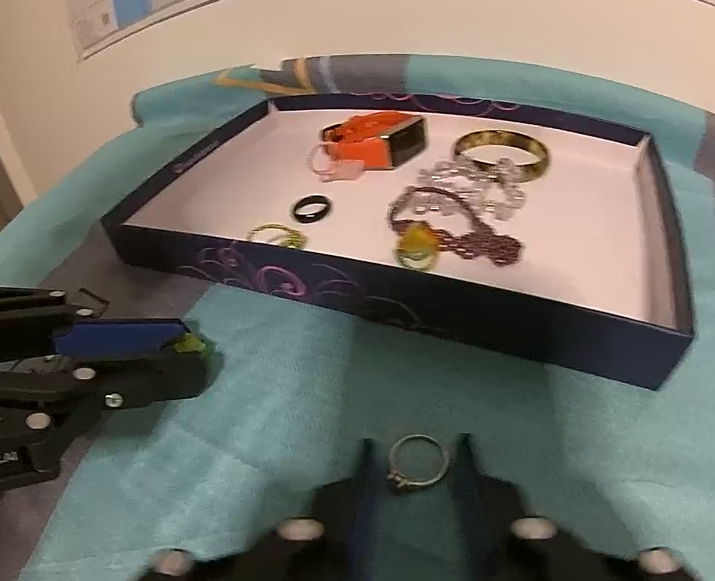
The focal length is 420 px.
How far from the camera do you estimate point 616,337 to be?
4.45 inches

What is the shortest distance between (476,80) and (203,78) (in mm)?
334

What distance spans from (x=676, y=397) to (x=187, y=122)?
531 millimetres

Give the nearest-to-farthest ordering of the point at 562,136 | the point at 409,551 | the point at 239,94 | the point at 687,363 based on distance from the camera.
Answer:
the point at 409,551
the point at 687,363
the point at 562,136
the point at 239,94

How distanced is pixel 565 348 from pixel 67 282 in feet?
0.974

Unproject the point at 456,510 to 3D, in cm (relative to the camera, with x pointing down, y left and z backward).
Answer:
(6.3, -2.8, -10.6)

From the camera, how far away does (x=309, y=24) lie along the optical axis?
1.201 ft

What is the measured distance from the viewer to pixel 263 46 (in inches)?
16.00

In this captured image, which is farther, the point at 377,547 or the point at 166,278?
the point at 166,278

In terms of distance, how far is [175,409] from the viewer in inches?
5.95

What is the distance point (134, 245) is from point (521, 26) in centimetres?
32.4

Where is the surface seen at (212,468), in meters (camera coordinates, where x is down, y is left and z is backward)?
(0.059, 0.052, -0.130)

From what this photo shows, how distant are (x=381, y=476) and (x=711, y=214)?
0.244 metres

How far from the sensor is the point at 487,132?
0.262 m

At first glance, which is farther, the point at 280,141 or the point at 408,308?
the point at 280,141

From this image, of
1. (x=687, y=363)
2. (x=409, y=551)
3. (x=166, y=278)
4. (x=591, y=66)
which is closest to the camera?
(x=409, y=551)

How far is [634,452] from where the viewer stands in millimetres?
106

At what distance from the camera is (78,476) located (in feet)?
0.440

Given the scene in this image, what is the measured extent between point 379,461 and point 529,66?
1.056 ft

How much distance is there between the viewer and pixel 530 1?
25.9 centimetres

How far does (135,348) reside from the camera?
156 mm

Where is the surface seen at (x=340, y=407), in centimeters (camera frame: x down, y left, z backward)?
(4.0, 0.6, -14.0)

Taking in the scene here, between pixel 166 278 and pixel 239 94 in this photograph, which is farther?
pixel 239 94
